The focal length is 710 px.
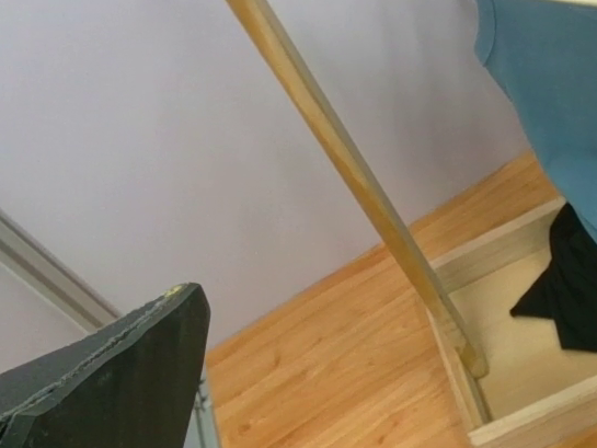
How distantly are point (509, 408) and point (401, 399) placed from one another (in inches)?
4.94

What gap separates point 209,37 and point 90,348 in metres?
0.67

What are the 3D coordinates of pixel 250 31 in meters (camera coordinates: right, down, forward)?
(-0.029, -0.124, 0.464)

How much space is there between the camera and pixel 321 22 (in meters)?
0.75

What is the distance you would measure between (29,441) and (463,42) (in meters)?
0.79

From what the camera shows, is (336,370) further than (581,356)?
Yes

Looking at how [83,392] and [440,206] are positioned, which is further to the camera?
[440,206]

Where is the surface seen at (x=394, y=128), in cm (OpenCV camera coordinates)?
(11.8, -11.4, 84.7)

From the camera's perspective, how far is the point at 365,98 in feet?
2.68

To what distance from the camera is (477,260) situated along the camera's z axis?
0.78 meters

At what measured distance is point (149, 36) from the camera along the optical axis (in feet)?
2.38

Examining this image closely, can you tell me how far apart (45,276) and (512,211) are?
538mm

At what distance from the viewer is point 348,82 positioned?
800 mm

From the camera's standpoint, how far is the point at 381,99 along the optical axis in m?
0.82

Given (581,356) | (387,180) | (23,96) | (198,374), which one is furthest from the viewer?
(387,180)

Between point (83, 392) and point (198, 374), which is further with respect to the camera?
point (198, 374)

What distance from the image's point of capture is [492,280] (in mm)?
788

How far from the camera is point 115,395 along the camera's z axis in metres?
0.11

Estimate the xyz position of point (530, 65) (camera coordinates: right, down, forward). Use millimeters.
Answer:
(201, -138, 591)

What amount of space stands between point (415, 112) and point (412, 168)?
0.255ft

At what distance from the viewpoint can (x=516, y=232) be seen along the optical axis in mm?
763

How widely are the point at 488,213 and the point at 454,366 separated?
25.4cm

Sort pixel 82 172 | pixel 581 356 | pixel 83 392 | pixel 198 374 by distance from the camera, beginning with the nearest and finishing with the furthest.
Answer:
pixel 83 392
pixel 198 374
pixel 581 356
pixel 82 172
